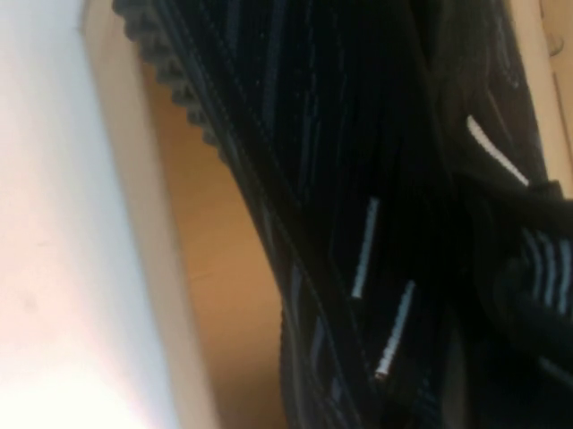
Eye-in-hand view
[request] how about pixel (139, 244), is it farther than 20 centimeters from the camera
Answer yes or no.
[reply] yes
[request] how about pixel (66, 170), is it farther than 20 centimeters from the camera
Answer yes or no.
[reply] yes
[request] how about pixel (18, 154), is it farther than 40 centimeters from the camera
Answer yes or no.
[reply] no
[request] how about pixel (33, 248), is it farther than 60 centimeters from the camera
Answer yes or no.
[reply] no
